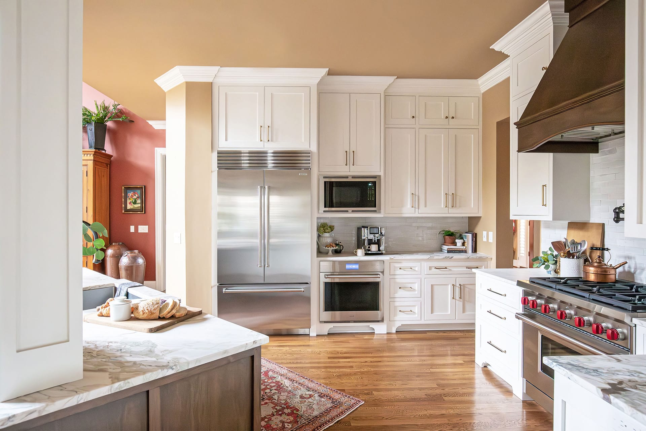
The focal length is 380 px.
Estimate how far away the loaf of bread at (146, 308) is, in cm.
170.8
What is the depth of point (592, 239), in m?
2.621
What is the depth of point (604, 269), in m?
2.236
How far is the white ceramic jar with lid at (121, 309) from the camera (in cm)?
168.7
